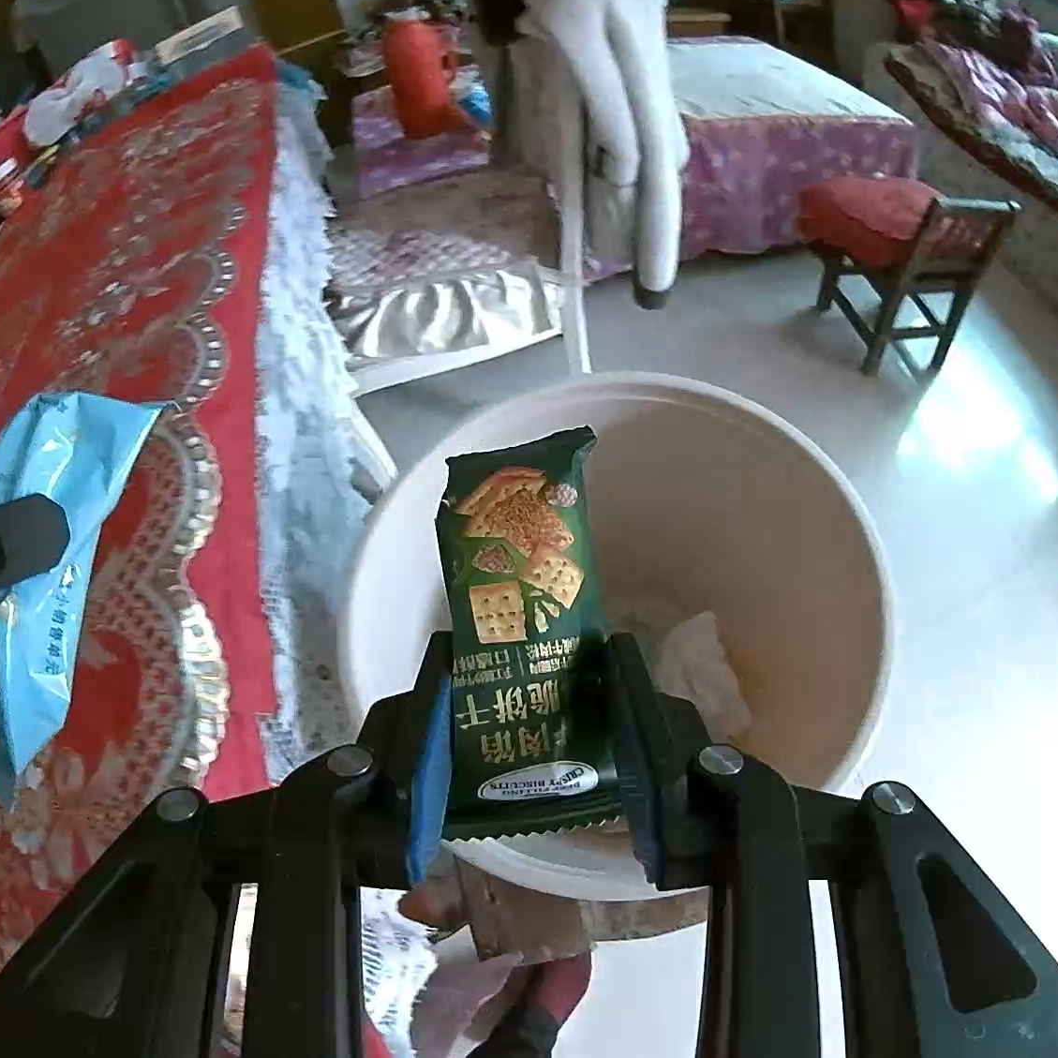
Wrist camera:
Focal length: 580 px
(1) Is the green biscuit packet sitting left or right of the red cushion at pixel (x=868, y=217) in the photo?
Solution: Left
(2) Looking at the green biscuit packet, would the red cushion at pixel (x=868, y=217) have to come closer to the camera or go farther from it to end up there?
Solution: Closer
(3) Looking at the picture, is the red cushion at pixel (x=868, y=217) down or up from the green biscuit packet? Just say which.
Solution: Up
(4) Would the green biscuit packet turn out too wide for fingers spreading to 6 centimeters?
Solution: Nope
